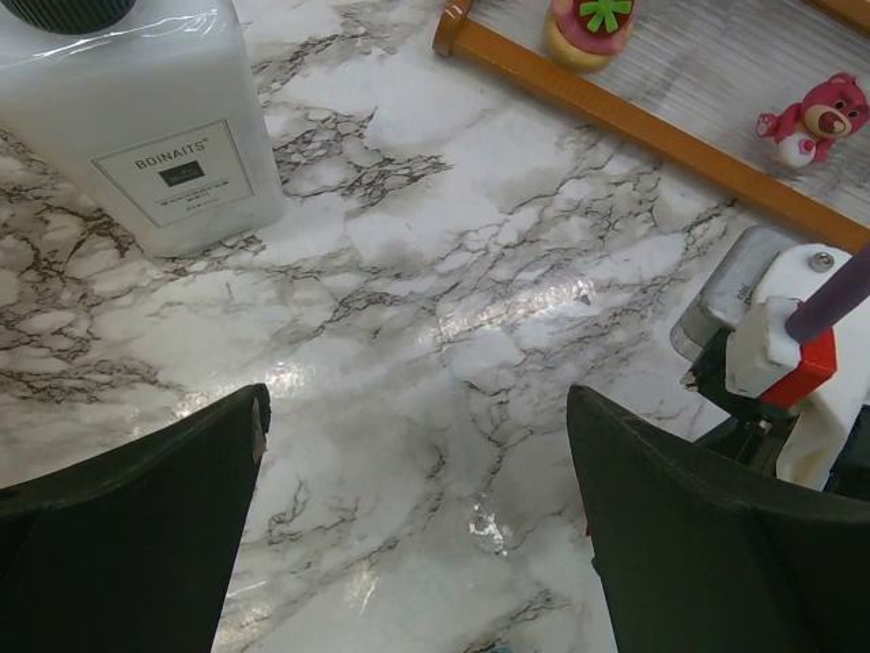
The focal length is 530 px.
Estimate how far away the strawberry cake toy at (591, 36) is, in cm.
30.7
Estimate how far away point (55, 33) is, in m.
0.137
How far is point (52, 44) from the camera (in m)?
0.139
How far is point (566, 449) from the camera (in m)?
0.320
